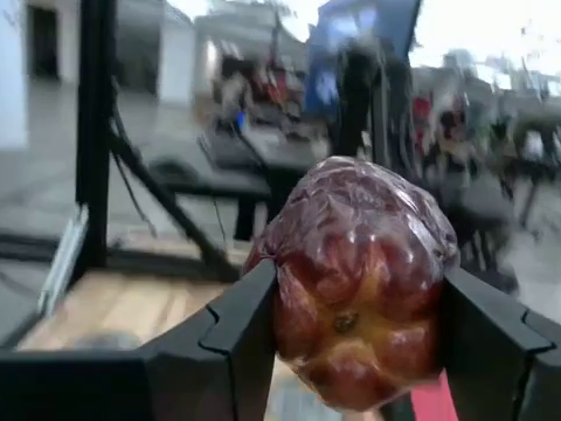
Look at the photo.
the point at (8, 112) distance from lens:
370.3 cm.
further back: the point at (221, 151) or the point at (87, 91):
The point at (221, 151).
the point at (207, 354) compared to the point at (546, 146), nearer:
The point at (207, 354).
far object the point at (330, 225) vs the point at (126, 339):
The point at (126, 339).
